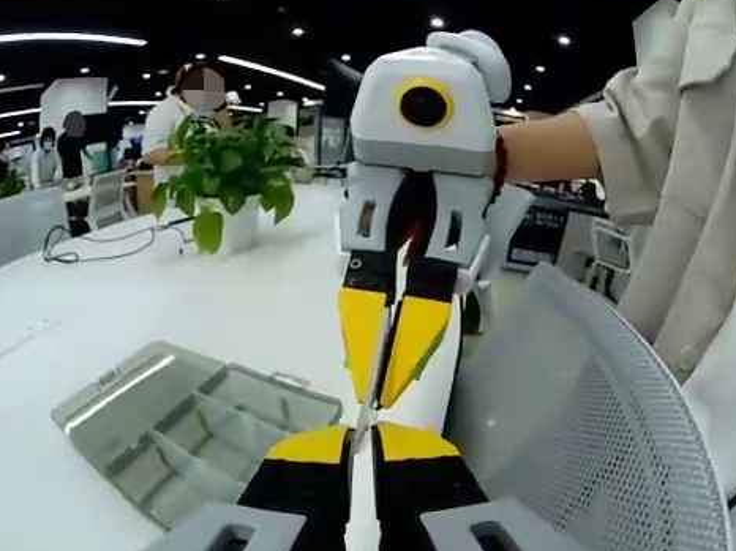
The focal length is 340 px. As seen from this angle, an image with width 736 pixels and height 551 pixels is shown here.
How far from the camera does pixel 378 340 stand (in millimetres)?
127

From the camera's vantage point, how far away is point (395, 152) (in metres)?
0.17

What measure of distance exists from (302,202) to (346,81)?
1.05 meters

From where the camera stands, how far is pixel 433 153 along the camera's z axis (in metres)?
0.16

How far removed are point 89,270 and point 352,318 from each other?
0.74 meters

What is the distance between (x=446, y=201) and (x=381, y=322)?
2.95 inches

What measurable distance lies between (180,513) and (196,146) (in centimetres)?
67.4

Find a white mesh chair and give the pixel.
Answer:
[605,439]

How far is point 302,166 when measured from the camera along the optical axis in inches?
27.49

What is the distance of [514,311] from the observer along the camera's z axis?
31.5 cm

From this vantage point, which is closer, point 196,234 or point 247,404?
point 247,404

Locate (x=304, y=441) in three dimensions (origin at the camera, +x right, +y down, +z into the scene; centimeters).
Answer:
(-1.9, 5.0, 9.0)

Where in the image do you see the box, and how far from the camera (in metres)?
[119,395], 0.230 metres

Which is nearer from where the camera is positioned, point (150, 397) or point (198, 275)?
point (150, 397)

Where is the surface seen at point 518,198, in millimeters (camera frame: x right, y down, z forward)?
(613, -314, 1230)

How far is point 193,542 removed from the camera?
0.04 metres

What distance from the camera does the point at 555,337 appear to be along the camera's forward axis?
235 millimetres

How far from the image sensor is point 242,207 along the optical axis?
0.66m

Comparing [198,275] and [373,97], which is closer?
[373,97]
